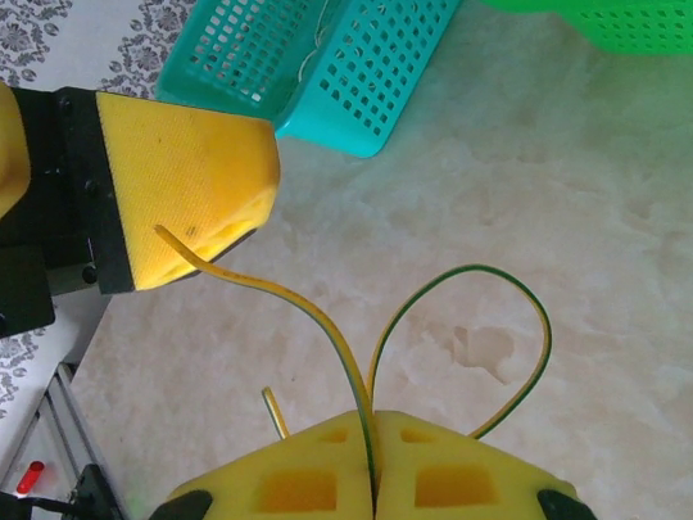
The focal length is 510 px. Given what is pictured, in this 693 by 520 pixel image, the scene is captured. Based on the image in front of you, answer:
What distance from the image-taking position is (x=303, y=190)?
44.7 cm

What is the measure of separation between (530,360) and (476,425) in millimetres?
46

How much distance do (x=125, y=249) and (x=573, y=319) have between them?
21.0 centimetres

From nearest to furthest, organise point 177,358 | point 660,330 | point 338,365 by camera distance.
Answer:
point 660,330 → point 338,365 → point 177,358

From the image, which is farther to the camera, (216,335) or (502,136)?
(216,335)

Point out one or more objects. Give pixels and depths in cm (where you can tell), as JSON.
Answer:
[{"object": "table", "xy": [637, 254], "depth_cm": 24.0}, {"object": "yellow-green cable", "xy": [330, 322]}]

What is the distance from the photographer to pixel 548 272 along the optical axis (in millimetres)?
269

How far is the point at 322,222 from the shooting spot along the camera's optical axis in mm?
415

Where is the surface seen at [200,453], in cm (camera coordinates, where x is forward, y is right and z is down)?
(42.9, -12.1, 16.2)

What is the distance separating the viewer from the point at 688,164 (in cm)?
23.6

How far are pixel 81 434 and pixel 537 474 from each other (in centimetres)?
64.7

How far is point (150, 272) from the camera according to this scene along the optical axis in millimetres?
145

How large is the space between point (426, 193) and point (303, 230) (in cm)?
12.4

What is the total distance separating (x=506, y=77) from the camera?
1.082 ft

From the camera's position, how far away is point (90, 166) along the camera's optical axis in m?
0.148

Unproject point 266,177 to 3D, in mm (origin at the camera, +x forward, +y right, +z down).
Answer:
(126, -20, -20)

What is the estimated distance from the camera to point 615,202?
25.5cm

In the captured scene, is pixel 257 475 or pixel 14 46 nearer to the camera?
pixel 257 475
